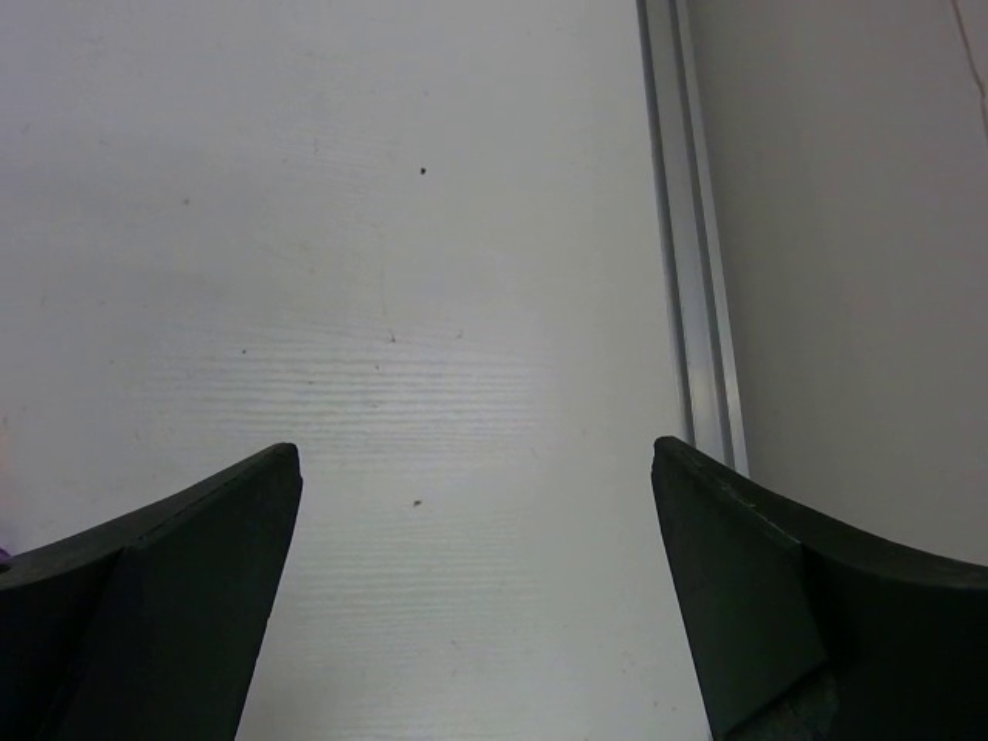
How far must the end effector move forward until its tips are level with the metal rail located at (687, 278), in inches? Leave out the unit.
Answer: 9.2
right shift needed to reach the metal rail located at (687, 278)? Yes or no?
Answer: yes
